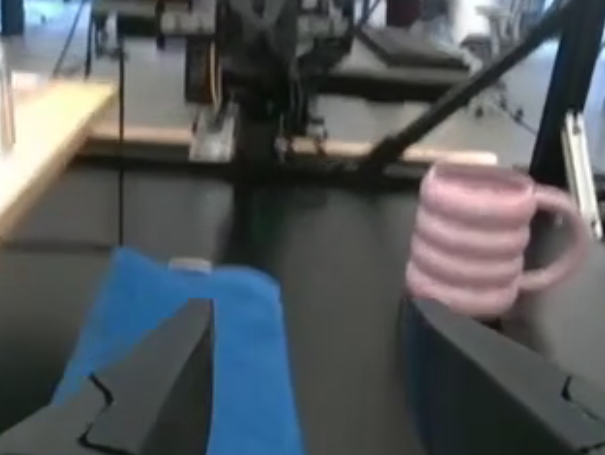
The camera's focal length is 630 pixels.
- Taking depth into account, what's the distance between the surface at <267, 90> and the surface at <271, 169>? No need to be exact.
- 97 mm
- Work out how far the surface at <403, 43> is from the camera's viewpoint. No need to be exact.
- 1368 mm
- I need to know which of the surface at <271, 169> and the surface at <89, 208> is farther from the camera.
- The surface at <271, 169>
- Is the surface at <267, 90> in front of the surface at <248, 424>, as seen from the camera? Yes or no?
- No
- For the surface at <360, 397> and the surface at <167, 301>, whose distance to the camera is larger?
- The surface at <167, 301>
